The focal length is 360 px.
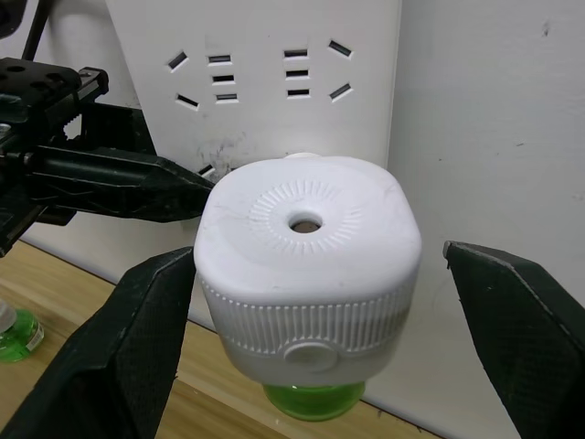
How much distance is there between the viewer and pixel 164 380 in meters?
0.07

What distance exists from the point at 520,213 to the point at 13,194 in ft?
0.74

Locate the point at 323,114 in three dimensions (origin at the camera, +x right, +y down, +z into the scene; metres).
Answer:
(0.010, -0.036, 0.119)

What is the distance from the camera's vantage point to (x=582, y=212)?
0.17 m

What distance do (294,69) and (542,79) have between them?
10.6cm

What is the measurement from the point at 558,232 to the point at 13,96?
24.8 centimetres

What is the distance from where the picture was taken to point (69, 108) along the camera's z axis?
0.14 m

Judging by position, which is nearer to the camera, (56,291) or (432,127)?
(432,127)

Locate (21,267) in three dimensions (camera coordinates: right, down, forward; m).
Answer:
(-0.333, 0.055, 0.428)

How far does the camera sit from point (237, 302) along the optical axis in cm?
7.8

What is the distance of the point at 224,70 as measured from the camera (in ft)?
0.36

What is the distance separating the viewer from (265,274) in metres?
0.08

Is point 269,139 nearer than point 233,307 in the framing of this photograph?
No

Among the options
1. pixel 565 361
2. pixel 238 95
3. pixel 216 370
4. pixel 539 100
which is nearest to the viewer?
pixel 565 361

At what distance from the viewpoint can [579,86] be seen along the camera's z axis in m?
0.14

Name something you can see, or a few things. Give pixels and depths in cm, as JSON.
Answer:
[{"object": "power strip", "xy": [264, 82], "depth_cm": 11.4}, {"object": "heater", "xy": [309, 255], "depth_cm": 8.3}]

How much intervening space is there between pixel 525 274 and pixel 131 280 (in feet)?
0.27

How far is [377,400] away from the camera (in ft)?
1.12
